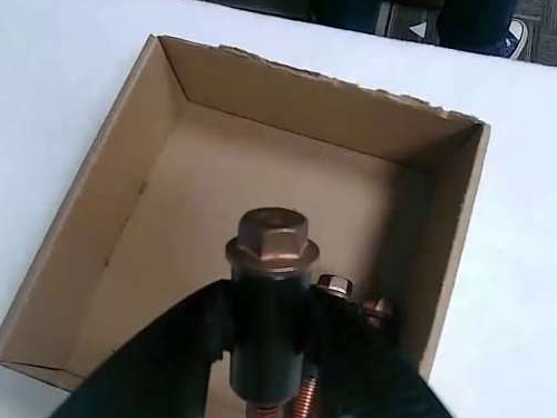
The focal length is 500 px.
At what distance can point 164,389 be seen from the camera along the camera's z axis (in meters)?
0.094

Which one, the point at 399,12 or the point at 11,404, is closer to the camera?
the point at 11,404

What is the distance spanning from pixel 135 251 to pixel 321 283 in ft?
0.311

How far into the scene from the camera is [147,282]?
0.243m

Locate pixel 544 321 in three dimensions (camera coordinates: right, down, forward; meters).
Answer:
(0.121, 0.051, 0.228)

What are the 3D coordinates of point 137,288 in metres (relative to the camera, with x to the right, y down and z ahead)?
(-0.068, 0.038, 0.243)

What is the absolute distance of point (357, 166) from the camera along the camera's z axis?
260mm

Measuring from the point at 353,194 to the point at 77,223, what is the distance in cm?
13.1

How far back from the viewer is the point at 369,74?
28.1cm

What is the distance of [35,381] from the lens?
23.0 cm

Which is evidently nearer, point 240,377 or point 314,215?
point 240,377

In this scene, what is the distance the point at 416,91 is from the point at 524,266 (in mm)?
107

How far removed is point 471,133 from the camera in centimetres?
21.6

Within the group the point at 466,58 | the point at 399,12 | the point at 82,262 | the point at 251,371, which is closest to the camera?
the point at 251,371

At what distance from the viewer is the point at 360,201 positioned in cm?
25.3

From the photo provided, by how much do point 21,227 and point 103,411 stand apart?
0.666ft

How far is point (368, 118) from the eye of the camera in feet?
0.775
